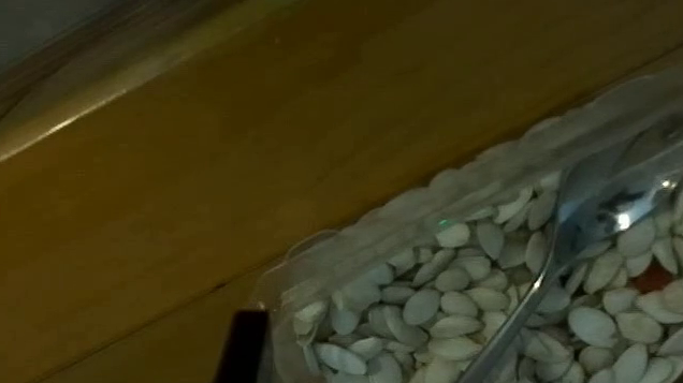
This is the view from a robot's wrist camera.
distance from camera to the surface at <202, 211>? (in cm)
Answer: About 29.0 centimeters.
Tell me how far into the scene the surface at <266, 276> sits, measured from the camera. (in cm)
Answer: Its depth is about 30.2 centimeters.
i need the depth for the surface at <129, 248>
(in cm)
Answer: It's about 29.2 centimeters away.
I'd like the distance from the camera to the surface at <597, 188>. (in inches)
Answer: Maybe 10.2 inches.
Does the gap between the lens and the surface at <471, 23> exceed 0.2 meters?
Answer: Yes.
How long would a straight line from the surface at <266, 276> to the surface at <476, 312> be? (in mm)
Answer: It comes to 80 millimeters.
